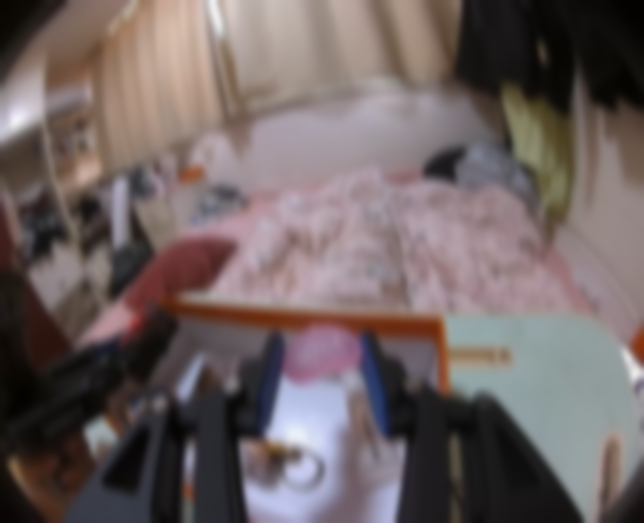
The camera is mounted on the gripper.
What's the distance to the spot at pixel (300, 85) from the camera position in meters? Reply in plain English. The depth of the spot at pixel (300, 85) is 1.033 metres.
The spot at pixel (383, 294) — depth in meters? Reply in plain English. In camera coordinates, the spot at pixel (383, 294) has a depth of 0.439 metres.
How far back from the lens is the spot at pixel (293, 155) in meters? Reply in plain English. In camera coordinates, the spot at pixel (293, 155) has a depth of 1.323 metres.
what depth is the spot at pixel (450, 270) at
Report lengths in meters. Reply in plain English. The spot at pixel (450, 270) has a depth from the camera of 0.531 metres.
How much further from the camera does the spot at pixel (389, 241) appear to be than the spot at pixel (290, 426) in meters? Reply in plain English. Depth-wise, the spot at pixel (389, 241) exceeds the spot at pixel (290, 426) by 0.438 metres.
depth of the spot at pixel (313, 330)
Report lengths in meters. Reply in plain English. The estimated depth of the spot at pixel (313, 330) from the camera is 0.118 metres.
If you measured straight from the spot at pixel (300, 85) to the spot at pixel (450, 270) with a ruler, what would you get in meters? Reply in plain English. The spot at pixel (300, 85) and the spot at pixel (450, 270) sit about 1.183 metres from each other.
